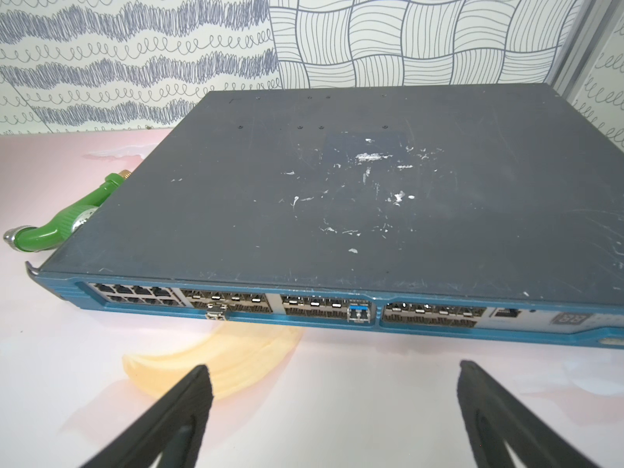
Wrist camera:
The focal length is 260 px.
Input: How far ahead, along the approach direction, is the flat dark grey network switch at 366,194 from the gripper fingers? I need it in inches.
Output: 5.5 inches
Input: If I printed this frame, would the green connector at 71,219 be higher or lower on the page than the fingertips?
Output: higher
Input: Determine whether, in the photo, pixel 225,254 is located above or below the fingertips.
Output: above
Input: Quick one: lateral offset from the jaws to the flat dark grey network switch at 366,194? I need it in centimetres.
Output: 2.6 centimetres to the right
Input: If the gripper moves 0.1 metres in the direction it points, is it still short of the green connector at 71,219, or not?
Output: yes
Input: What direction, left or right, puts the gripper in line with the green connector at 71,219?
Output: left
